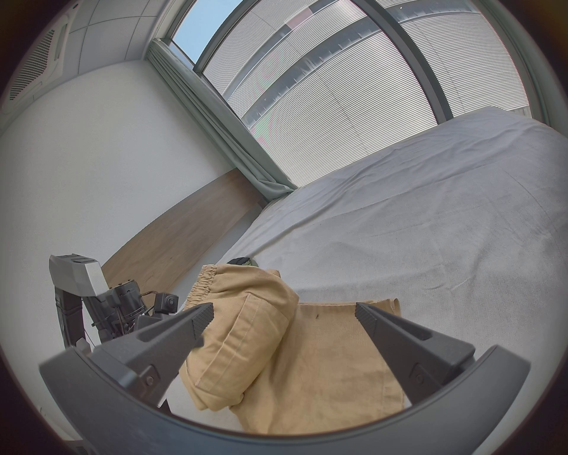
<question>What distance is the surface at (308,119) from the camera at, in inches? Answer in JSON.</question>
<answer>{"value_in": 38.7}</answer>
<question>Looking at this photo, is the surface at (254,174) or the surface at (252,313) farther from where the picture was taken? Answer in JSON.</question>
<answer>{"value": "surface at (254,174)"}</answer>
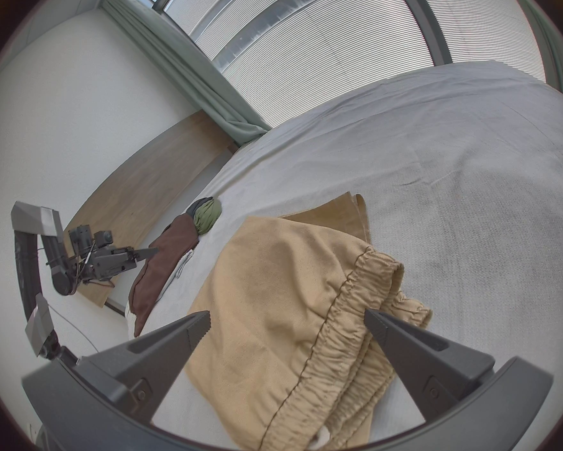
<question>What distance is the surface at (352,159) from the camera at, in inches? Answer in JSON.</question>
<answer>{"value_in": 10.4}</answer>
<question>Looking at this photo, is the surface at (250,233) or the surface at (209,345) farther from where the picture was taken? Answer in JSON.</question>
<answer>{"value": "surface at (250,233)"}</answer>
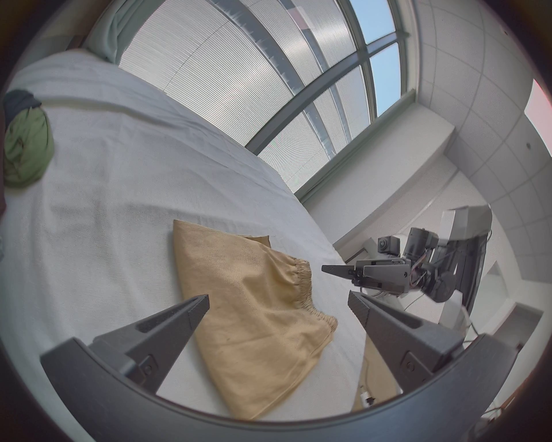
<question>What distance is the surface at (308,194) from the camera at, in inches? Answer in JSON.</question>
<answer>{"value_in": 79.8}</answer>
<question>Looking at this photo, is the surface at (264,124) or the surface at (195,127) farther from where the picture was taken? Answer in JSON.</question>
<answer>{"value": "surface at (264,124)"}</answer>
